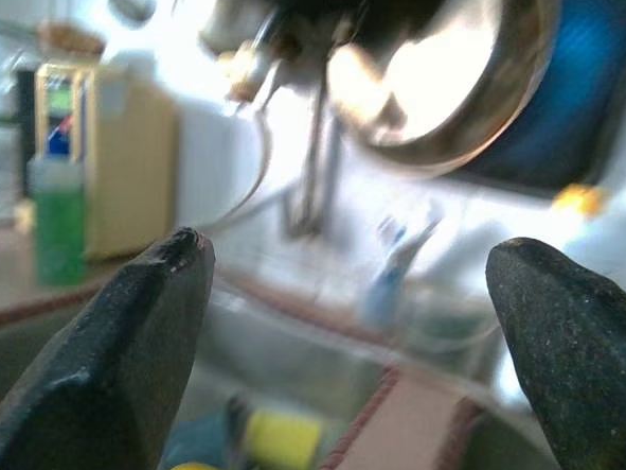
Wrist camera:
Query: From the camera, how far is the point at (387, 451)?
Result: 0.366 m
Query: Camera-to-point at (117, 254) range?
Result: 0.691 m
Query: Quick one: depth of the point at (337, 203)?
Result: 0.639 m
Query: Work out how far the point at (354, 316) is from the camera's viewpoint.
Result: 0.586 m
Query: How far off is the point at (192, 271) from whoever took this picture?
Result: 0.083 m
